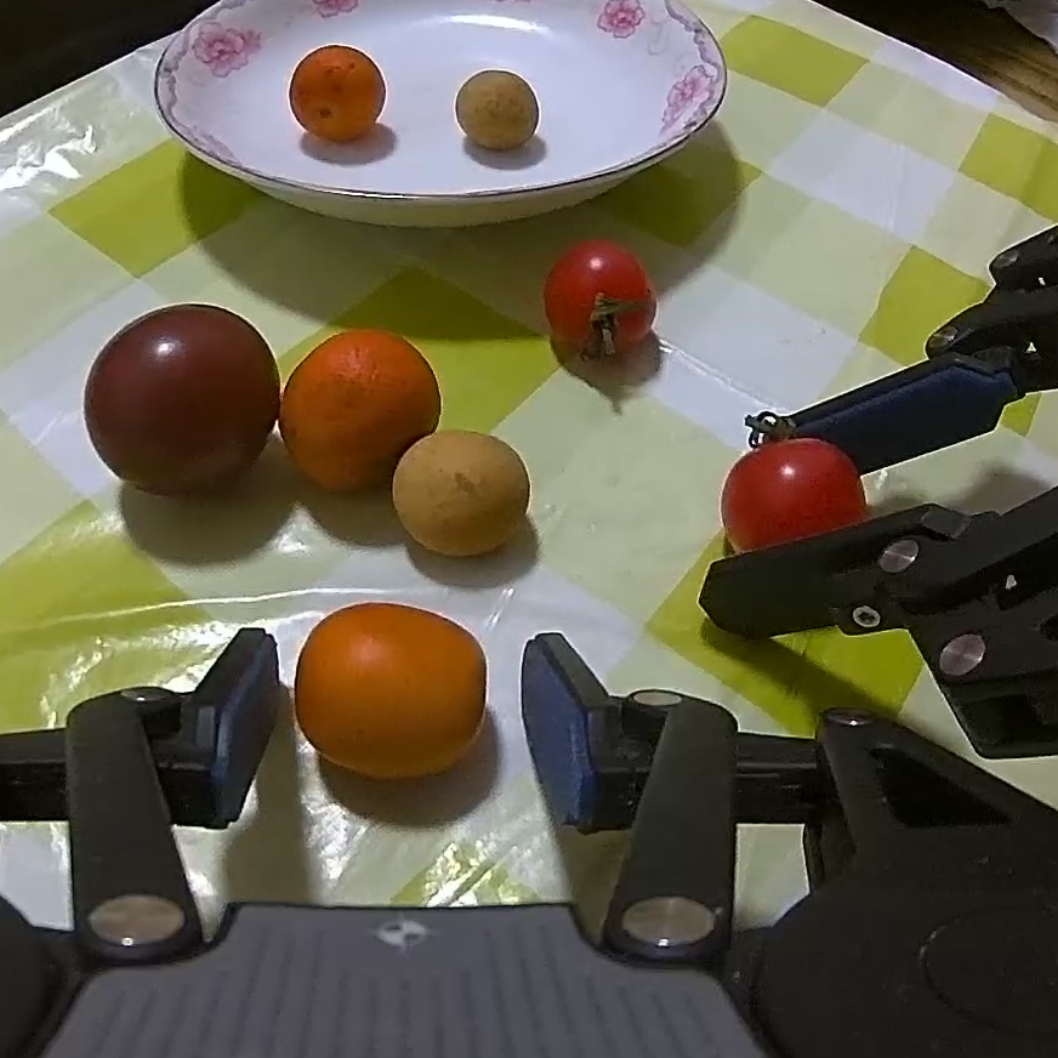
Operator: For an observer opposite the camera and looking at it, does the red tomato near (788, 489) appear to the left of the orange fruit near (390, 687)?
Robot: yes
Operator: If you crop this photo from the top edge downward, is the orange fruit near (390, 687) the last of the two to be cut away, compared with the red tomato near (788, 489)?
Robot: yes
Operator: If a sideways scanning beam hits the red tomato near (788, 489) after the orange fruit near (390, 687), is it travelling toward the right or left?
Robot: right
